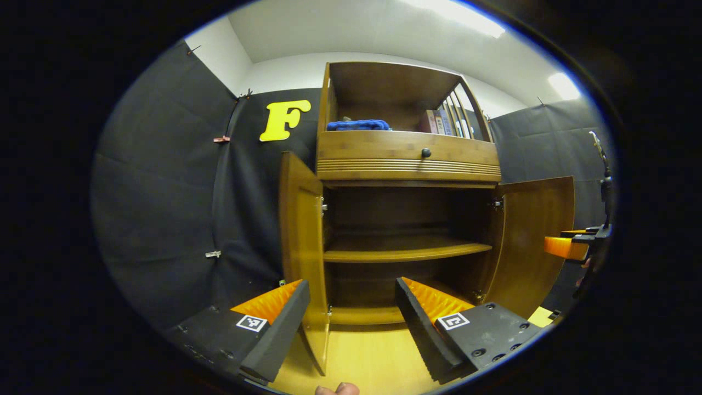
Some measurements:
- distance from camera to the wooden shoe cabinet near <408, 156>: 409 millimeters
- the blue cloth near <358, 125> depth (from camera): 475 millimeters
- the surface at <259, 262> camera range: 791 millimeters
- the surface at <414, 76> distance from lens: 528 millimeters
